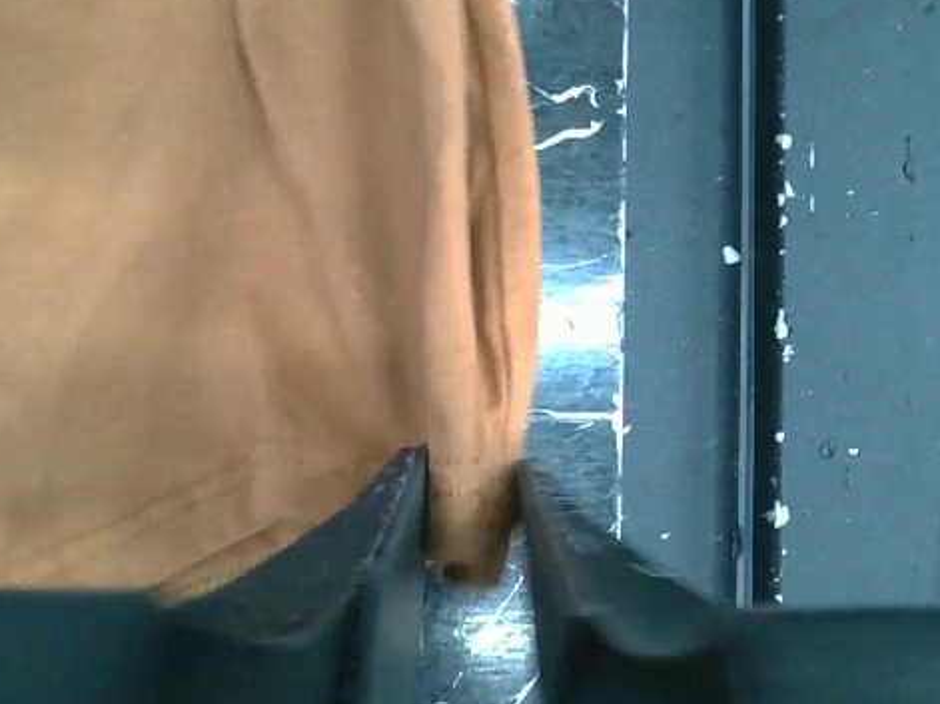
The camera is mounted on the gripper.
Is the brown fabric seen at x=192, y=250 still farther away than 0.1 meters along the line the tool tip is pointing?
No
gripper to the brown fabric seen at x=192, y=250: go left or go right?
left
